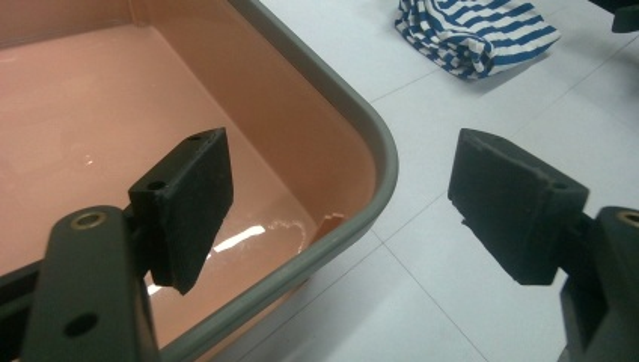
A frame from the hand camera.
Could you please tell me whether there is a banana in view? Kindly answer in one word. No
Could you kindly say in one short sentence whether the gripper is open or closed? The gripper is open.
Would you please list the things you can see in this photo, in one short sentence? I can see an orange-brown tub with a grey rim, a blue and white striped cloth, a pale tiled floor and black gripper fingers.
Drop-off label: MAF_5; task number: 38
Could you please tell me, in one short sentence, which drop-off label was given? The drop-off label given is MAF_5.
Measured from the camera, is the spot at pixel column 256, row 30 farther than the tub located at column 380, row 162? Yes.
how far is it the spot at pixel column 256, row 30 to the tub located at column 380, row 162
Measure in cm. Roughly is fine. 9
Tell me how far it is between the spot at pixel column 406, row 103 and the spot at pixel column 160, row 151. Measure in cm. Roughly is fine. 19
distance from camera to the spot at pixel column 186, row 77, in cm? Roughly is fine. 24
